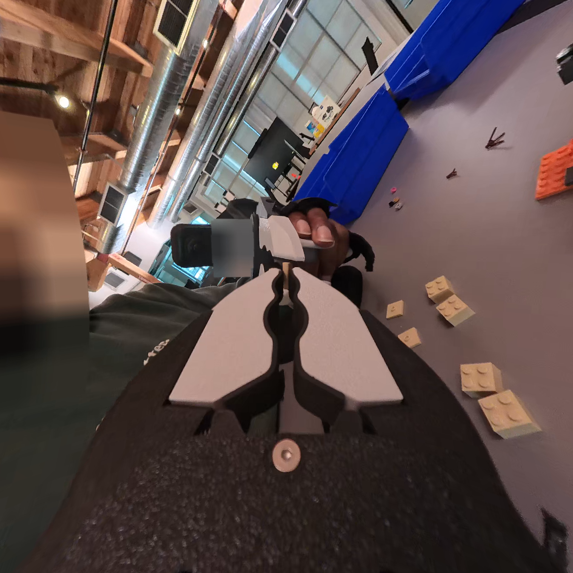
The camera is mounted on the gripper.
Is the distance from the camera to the spot at (151,379) greater than the distance to the spot at (570,376)? (Y/N) Answer: N
Along the viewing direction, how far away is the spot at (462,184)? Answer: 26.5 centimetres
Determine the distance from the spot at (151,379) to the spot at (384,164). Answer: 55.3 centimetres
Is the camera more than 23 centimetres away from the spot at (470,68)? (Y/N) Answer: Y
